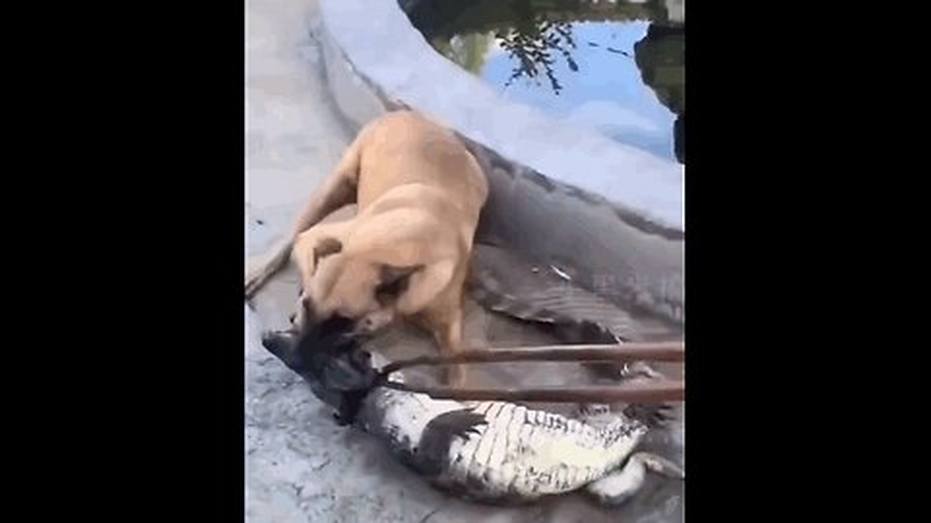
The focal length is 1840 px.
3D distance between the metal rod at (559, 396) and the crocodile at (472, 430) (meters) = 0.2
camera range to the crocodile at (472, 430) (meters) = 3.5
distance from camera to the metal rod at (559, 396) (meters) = 3.5
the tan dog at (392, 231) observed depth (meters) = 3.5
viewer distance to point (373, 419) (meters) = 3.5
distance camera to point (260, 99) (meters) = 3.5
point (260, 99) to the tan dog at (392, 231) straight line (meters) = 0.4
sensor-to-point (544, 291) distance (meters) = 3.5
